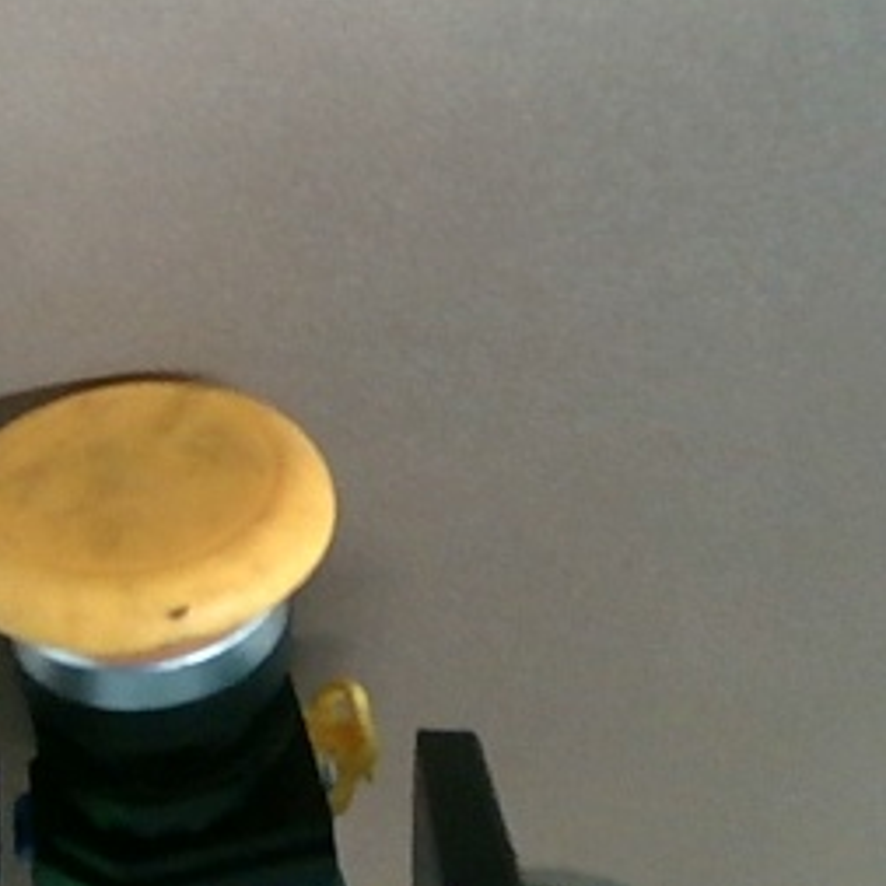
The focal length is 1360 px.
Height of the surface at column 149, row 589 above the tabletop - 2.7 centimeters
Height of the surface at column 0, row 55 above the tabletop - 0.0 centimeters
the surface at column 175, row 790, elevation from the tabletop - 2.5 centimeters
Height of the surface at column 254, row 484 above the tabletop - 1.7 centimeters
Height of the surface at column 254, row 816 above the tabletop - 2.6 centimeters
